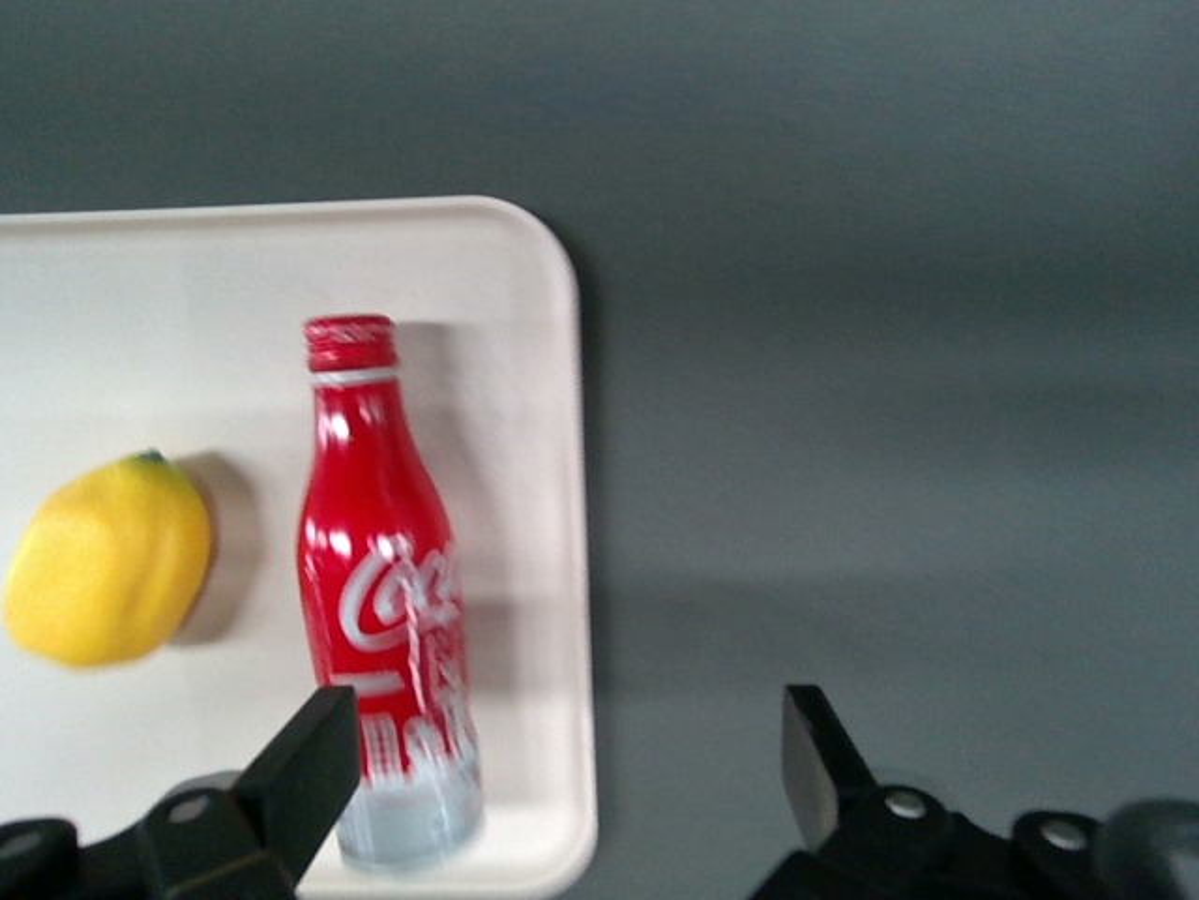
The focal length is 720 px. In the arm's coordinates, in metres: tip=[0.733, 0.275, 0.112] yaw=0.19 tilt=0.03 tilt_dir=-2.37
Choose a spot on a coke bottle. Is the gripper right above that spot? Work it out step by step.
Coke bottle: at (383, 600)
Spot straight below the gripper: (591, 548)
Gap right in the image ≈ -0.059 m
Gap up in the image ≈ 0.001 m
Image right, in the arm's axes = (cos(yaw), sin(yaw)) = (cos(0.19), sin(0.19)) = (0.982, 0.189)
Image up, in the arm's axes = (-sin(yaw), cos(yaw)) = (-0.189, 0.982)
Move = gap right × image right + gap up × image up = -0.059 × (0.982, 0.189) + 0.001 × (-0.189, 0.982) = (-0.058, -0.010) m
New position = tip + move = (0.733, 0.275) + (-0.058, -0.010) = (0.675, 0.265) m
Distance to move = √((-0.058)² + (-0.010)²) = 0.059 m
Lined up (within 0.02 m)? 0.059 ≥ 0.02, so no
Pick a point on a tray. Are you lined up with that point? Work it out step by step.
Tray: at (508, 319)
Spot straight below the gripper: (591, 548)
Gap right in the image ≈ -0.027 m
Gap up in the image ≈ 0.086 m
Image right, in the arm's axes = (cos(yaw), sin(yaw)) = (cos(0.19), sin(0.19)) = (0.982, 0.189)
Image up, in the arm's axes = (-sin(yaw), cos(yaw)) = (-0.189, 0.982)
Move = gap right × image right + gap up × image up = -0.027 × (0.982, 0.189) + 0.086 × (-0.189, 0.982) = (-0.043, 0.079) m
New position = tip + move = (0.733, 0.275) + (-0.043, 0.079) = (0.690, 0.354) m
Distance to move = √((-0.043)² + 0.079²) = 0.090 m
Lined up (within 0.02 m)? 0.090 ≥ 0.02, so no
